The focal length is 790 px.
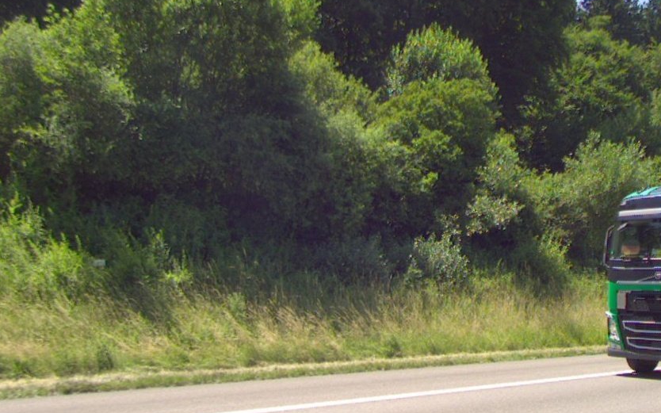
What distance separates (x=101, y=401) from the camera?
435 inches

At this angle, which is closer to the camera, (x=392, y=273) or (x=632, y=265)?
(x=632, y=265)

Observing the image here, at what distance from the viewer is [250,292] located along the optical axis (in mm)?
20006

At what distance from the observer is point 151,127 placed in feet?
72.3

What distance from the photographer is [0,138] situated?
2119 centimetres

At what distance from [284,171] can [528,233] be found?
10798mm

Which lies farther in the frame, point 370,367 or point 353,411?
point 370,367

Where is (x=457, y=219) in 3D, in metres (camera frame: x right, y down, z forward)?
(4.77, 0.46, 29.46)

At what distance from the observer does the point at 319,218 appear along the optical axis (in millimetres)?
24852

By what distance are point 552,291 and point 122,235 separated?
1594 cm

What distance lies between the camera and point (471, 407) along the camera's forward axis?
33.8 ft

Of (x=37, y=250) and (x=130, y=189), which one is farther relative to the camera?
(x=130, y=189)

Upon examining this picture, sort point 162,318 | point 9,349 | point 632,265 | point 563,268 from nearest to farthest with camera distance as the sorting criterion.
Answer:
1. point 9,349
2. point 632,265
3. point 162,318
4. point 563,268

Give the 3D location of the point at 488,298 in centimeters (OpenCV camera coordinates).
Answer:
(512, 286, 2514)

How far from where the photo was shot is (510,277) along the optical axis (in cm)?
2728

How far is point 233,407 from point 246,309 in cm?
928

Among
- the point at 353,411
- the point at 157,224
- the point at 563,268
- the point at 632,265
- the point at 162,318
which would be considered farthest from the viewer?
the point at 563,268

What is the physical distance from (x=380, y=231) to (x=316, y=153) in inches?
120

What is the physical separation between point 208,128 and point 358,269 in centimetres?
583

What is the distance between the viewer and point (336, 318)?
20.3 metres

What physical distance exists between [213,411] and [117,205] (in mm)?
12156

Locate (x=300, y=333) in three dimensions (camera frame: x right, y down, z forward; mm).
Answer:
(-699, 2873, 18306)

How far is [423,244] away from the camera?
85.4 ft
